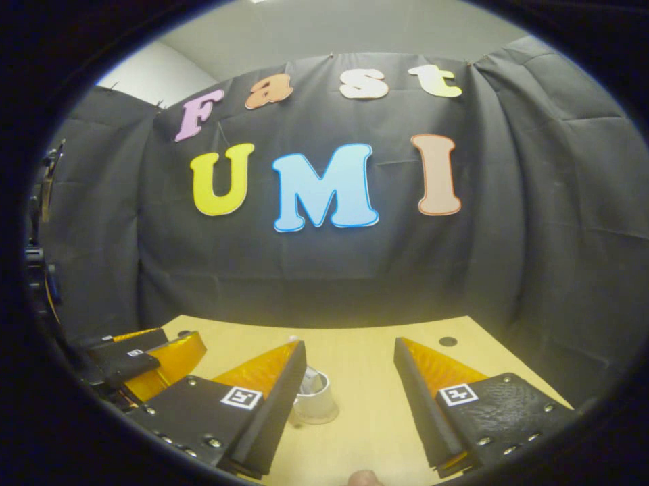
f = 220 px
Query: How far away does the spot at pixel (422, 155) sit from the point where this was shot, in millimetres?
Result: 608 millimetres
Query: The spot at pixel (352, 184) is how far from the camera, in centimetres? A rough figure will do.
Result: 67 centimetres
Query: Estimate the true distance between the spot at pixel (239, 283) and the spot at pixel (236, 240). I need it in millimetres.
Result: 188 millimetres
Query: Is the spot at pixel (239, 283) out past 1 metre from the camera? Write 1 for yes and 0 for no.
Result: 0
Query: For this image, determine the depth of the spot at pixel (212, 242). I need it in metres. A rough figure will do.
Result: 0.78 metres
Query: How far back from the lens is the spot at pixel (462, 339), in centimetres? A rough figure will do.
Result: 46 centimetres
